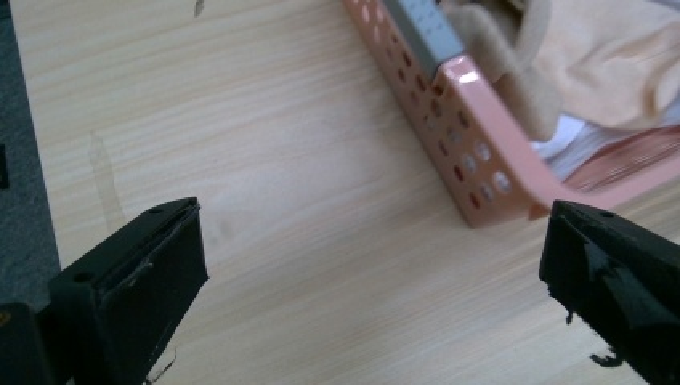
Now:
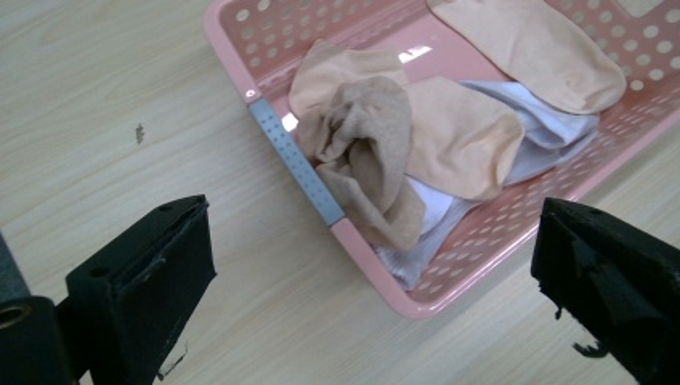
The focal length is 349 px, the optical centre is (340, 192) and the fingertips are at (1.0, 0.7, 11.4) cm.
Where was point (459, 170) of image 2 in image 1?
[599, 86]
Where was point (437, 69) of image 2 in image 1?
out of view
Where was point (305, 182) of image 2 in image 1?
[420, 14]
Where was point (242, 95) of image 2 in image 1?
out of view
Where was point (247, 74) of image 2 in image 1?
out of view
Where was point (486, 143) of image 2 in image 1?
[639, 61]
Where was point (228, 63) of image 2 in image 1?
out of view
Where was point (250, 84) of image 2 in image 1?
out of view
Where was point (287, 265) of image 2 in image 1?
[347, 178]
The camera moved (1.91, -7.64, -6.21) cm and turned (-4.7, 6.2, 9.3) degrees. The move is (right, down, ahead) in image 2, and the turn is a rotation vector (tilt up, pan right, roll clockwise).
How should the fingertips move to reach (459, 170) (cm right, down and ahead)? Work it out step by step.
Match in image 1: (599, 86)
Lens distortion: small
Corrected for the turn = (599, 86) rotated by (4.7, -6.2, -9.3) degrees = (530, 26)
Shift in y = 26 - 170 = -144 px
Pixels from centre = 26 - 192 = -166 px
Depth = (focal length * move down - pixels from centre * move ahead) / shift = (349 * (-7.64) - (-166) * (-6.21)) / (-144) = (-2666.36 - 1030.86) / (-144) = -3697.22 / (-144) = 25.7 cm
Right of the camera = (x - centre x) * depth / focal length = (459 - 340) * 25.7 / 349 = 8.8 cm
Down from the camera = (y - centre y) * depth / focal length = (170 - 192) * 25.7 / 349 = -1.6 cm
From the fingertips = (right, down, depth) - fingertips = (8.8, -1.6, 25.7) - (1.0, 0.7, 11.4) = (7.8, -2.3, 14.3) cm
Would closing now pinch that exact spot? no
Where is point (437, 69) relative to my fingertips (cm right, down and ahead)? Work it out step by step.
Match in image 1: out of view, so can't triangulate
Depth ≈ 29.8 cm
Right of the camera = (x - centre x) * depth / focal length = (437 - 340) * 29.8 / 349 = 8.3 cm
Down from the camera = (y - centre y) * depth / focal length = (69 - 192) * 29.8 / 349 = -10.5 cm
From the fingertips = (right, down, depth) - fingertips = (8.3, -10.5, 29.8) - (1.0, 0.7, 11.4) = (7.3, -11.2, 18.4) cm
Would closing now pinch that exact spot? no
